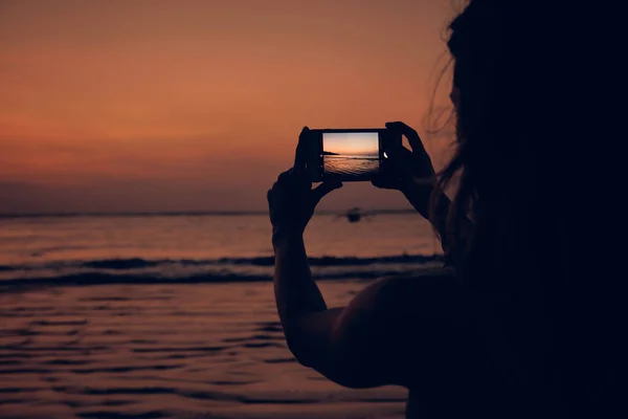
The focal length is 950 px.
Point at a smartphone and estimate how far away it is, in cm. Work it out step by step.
Position in the image: (348, 153)
Opposite edges: (308, 158), (400, 144)
Span in pixels = √((400 − 308)² + (158 − 144)²) = 93 px
Actual span ≈ 14.0 cm
Distance from the camera = focal length × actual span ÷ span in pixels = 950 × 14.0 ÷ 93 = 143.0 cm
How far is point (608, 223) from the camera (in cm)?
92.0
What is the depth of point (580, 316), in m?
0.922
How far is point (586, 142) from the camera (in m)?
0.920
